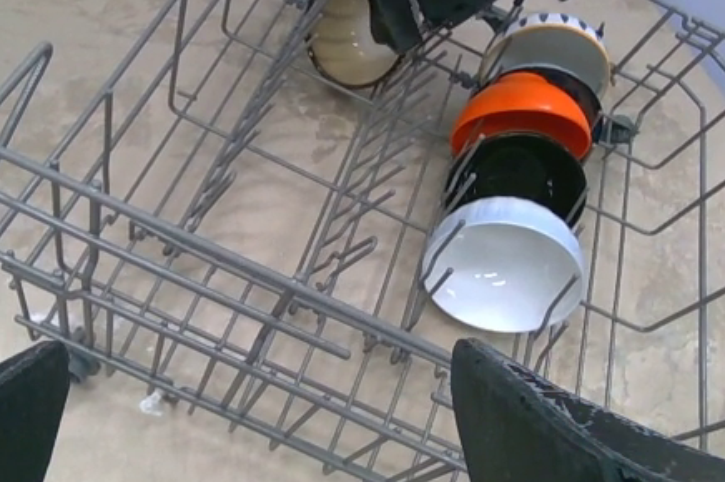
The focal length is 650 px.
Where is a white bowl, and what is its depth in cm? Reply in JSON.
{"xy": [512, 256], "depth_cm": 48.4}
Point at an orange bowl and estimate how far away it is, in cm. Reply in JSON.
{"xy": [521, 102], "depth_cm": 50.9}
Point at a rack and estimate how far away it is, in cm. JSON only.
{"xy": [132, 285], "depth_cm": 49.9}
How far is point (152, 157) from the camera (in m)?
0.56
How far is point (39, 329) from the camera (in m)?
0.45
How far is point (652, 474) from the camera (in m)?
0.07
